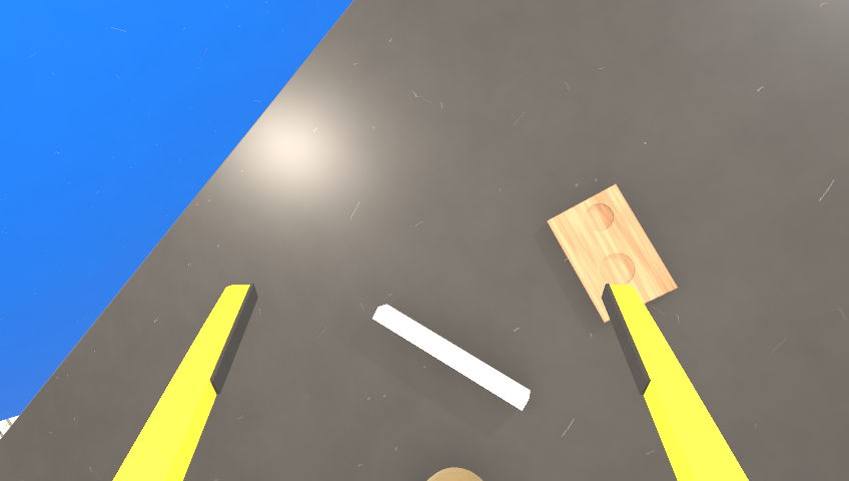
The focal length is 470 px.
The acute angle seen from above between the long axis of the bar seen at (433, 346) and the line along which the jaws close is 28°.
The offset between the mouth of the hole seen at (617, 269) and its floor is 0.3 centimeters.
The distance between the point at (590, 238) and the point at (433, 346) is 13.0 centimeters.
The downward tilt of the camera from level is 75°.
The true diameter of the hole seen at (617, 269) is 2.2 centimeters.
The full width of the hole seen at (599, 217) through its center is 1.9 centimeters.
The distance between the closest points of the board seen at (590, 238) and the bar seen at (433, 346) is 7.0 centimeters.
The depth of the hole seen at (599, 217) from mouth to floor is 0.3 centimeters.
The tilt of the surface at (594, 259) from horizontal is 0°.
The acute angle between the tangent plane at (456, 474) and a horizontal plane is 80°.
